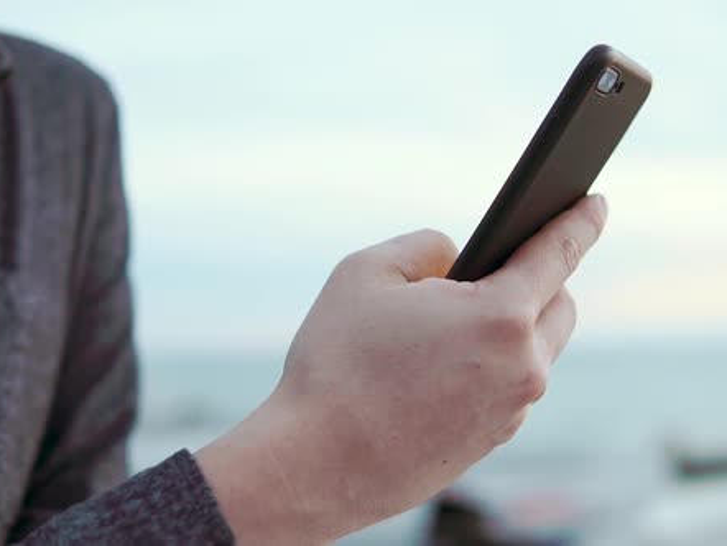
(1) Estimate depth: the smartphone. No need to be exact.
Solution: Roughly 66 cm
